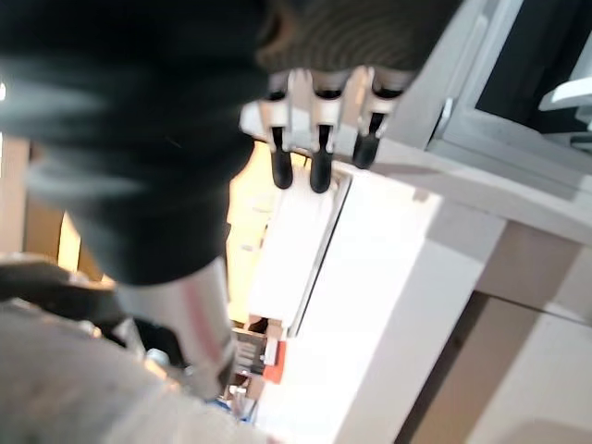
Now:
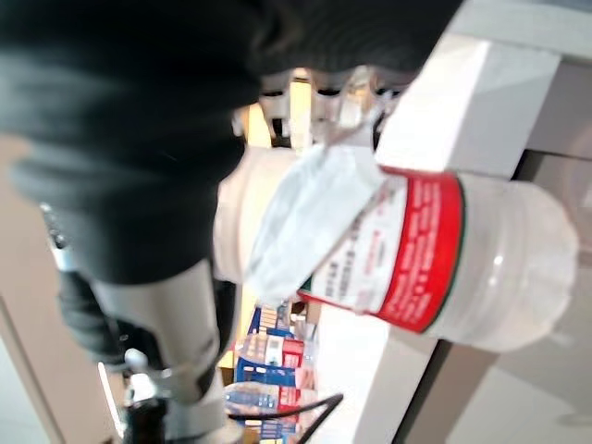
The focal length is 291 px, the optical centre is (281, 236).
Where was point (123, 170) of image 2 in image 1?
on the gripper
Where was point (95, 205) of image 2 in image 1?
on the gripper
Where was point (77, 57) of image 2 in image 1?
on the gripper
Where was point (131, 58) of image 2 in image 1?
on the gripper
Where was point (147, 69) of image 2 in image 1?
on the gripper
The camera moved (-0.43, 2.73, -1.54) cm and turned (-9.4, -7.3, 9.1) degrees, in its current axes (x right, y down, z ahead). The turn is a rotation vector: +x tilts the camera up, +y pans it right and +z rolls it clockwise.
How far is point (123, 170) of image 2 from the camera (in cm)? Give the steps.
Match in image 1: it moves with the camera, so can't triangulate
Depth by eye ≈ 5.6 cm
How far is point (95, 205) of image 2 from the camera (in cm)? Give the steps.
Match in image 1: it moves with the camera, so can't triangulate
Depth by eye ≈ 6.0 cm
